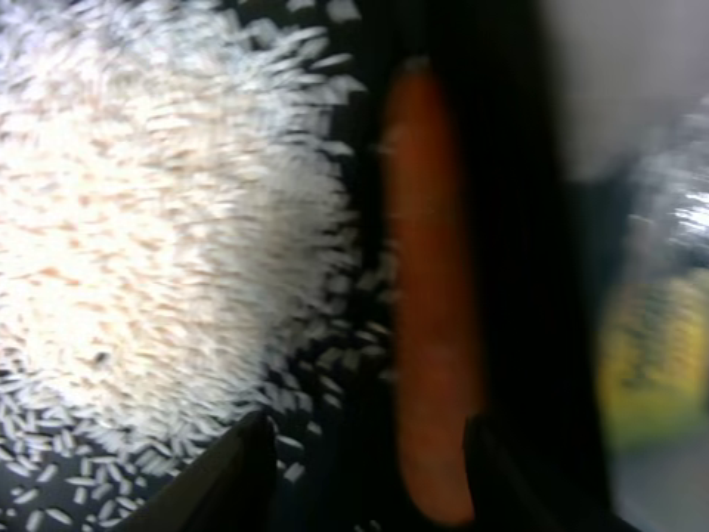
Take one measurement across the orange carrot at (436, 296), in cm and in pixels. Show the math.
Real size ≈ 2.0 cm
Edges: (401, 298), (473, 295)
Size in pixels = sqrt((473 - 401)^2 + (298 - 295)^2) = 72 px
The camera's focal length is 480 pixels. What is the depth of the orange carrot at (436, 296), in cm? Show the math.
Depth = focal length * real size / size in pixels = 480 * 2.0 / 72 = 13.3 cm
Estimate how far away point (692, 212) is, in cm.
15.9
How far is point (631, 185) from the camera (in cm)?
15.2
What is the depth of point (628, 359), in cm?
17.2
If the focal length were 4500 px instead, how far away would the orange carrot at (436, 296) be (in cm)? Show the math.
Depth = focal length * real size / size in pixels = 4500 * 2.0 / 72 = 125.0 cm
